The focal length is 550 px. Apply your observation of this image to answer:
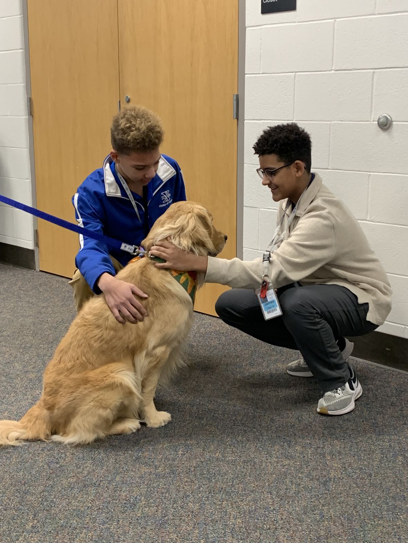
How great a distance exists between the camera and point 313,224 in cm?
217

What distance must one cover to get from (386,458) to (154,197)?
145 centimetres

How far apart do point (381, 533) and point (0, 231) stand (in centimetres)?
428

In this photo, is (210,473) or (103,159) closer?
(210,473)

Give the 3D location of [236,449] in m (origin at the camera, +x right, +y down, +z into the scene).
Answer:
(0.12, 0.66, 2.02)

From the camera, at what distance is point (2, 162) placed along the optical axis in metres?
4.78

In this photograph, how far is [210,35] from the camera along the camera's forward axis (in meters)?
3.20

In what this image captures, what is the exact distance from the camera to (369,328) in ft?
7.68

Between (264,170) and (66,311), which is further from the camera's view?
(66,311)

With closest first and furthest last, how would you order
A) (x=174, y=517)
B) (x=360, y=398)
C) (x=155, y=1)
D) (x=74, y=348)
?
(x=174, y=517) → (x=74, y=348) → (x=360, y=398) → (x=155, y=1)

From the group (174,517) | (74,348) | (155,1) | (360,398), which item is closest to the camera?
(174,517)

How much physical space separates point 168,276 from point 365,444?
3.21 feet

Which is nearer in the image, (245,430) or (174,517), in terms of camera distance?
(174,517)

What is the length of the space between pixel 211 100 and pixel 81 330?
6.00 feet

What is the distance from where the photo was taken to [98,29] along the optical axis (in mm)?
3828

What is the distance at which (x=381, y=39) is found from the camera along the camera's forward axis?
8.25ft

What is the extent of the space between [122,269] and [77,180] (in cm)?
224

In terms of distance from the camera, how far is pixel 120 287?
2.05 m

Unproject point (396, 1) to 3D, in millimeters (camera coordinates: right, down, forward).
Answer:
(859, -1206, 2438)

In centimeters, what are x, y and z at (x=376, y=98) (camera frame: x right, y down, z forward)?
(81, -82, 258)

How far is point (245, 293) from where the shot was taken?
2.59 m

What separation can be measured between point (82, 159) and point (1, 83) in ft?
3.85

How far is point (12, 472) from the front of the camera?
188cm
